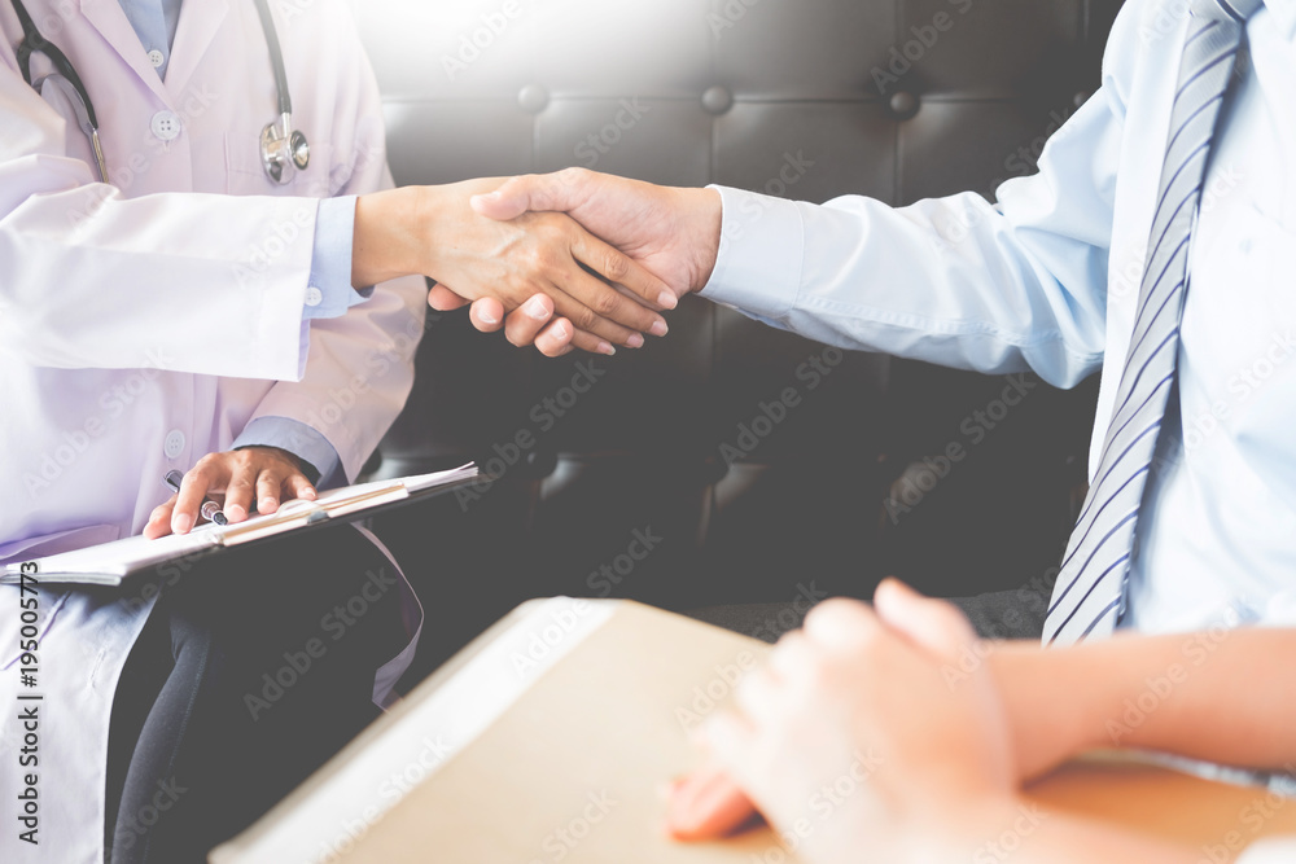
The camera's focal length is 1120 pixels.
What's the camera's distance to the shirt cuff near 757,254?
A. 0.46 m
B. 0.68 m
-> B.
I'm wondering how far the shirt cuff near 757,254 is from point 279,362.
A. 0.20 m
B. 0.29 m
-> B.
Quick check: how far is point 613,245 from point 582,17?
A. 0.18 m
B. 0.37 m
C. 0.74 m
D. 1.50 m
-> A.
Point 613,245 is how far from the camera?
A. 0.72 m
B. 1.43 m
-> A.
